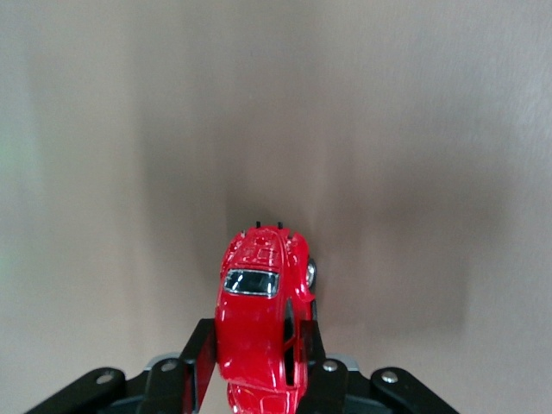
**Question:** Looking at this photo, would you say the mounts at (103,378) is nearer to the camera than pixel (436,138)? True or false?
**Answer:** True.

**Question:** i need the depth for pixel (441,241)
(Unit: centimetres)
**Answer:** 13.9 cm.

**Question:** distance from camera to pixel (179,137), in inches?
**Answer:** 7.5 in.

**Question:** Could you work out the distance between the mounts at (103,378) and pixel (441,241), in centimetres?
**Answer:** 13.5 cm.

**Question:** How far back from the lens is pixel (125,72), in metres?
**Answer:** 0.199 m.

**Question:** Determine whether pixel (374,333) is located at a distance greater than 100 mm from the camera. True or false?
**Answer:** True.

